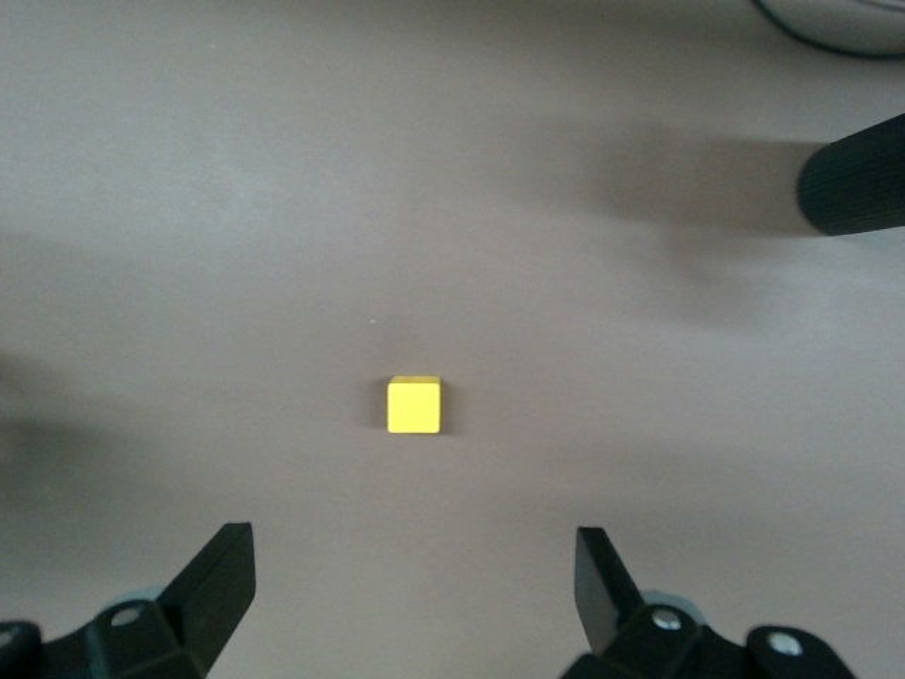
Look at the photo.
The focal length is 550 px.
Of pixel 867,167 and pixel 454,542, pixel 867,167 is higher.
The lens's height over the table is 22 inches.
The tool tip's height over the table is 16 inches.
